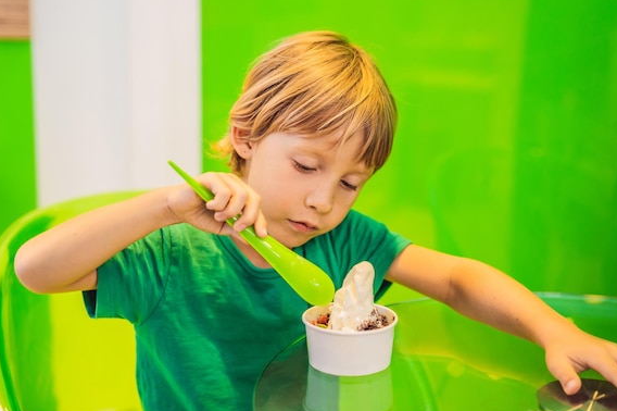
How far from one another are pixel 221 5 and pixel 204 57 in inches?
4.0

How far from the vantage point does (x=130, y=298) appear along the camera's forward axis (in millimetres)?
863

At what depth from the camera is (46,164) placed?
160cm

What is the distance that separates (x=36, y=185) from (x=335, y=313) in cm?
107

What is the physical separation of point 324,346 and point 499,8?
0.97 m

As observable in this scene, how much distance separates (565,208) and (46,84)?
1101 mm

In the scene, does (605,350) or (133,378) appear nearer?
(605,350)

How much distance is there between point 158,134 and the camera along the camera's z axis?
1517mm

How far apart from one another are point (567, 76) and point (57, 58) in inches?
40.7

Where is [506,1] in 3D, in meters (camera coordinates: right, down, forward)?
(0.38, -0.40, 1.46)

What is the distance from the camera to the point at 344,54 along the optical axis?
956 mm

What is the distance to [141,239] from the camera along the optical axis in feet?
2.88

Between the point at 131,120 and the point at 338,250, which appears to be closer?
the point at 338,250

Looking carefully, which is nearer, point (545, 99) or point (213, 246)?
point (213, 246)

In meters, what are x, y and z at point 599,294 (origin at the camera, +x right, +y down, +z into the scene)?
(0.60, 0.18, 1.56)

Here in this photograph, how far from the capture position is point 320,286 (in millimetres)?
769

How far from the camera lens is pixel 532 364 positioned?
80 centimetres

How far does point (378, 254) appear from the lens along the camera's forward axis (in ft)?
3.36

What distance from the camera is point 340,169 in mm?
846

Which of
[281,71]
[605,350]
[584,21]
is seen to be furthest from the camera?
[584,21]

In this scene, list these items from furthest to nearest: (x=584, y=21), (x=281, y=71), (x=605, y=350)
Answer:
(x=584, y=21) → (x=281, y=71) → (x=605, y=350)

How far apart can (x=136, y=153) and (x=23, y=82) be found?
29 centimetres

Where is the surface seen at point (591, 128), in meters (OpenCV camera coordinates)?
(0.56, -0.15, 1.50)
